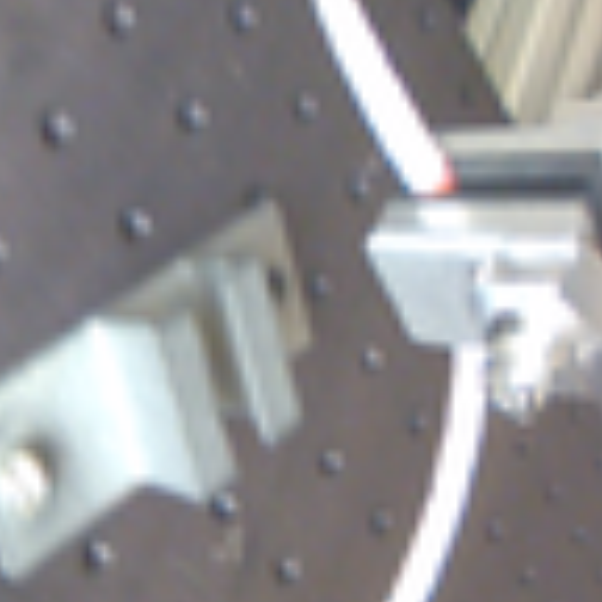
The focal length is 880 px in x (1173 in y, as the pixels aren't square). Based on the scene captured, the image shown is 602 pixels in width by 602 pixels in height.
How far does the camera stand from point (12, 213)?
6.88 inches

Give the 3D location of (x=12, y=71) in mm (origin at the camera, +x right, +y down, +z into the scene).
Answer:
(-60, -36, 174)

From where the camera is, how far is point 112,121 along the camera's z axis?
19.0 cm

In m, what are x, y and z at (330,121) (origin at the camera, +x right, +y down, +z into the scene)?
(0.008, -0.036, 0.232)

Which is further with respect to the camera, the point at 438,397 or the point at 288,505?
the point at 438,397

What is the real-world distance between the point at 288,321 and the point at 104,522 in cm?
6.0

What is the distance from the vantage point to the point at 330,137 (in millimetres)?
232

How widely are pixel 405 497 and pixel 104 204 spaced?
11.4 cm

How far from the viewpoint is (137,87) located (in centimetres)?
19.4

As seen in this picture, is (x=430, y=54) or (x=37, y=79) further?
(x=430, y=54)

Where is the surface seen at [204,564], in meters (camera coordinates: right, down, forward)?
(-0.023, 0.048, 0.208)

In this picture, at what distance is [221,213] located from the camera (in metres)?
0.21

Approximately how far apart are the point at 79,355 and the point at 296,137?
74 mm

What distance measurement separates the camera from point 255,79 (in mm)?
216

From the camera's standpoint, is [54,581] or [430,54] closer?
[54,581]

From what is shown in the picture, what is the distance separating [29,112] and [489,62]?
0.20 meters

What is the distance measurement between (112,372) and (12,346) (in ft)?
0.07

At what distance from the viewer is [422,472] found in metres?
0.26

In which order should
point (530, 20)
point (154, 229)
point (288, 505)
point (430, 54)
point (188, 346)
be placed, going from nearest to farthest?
point (188, 346) → point (154, 229) → point (288, 505) → point (430, 54) → point (530, 20)

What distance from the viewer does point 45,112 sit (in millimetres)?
179

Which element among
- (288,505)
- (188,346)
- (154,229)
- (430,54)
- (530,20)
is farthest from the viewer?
(530,20)

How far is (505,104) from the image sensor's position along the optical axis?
0.31 m

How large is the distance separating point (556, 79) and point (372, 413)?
14.8 centimetres
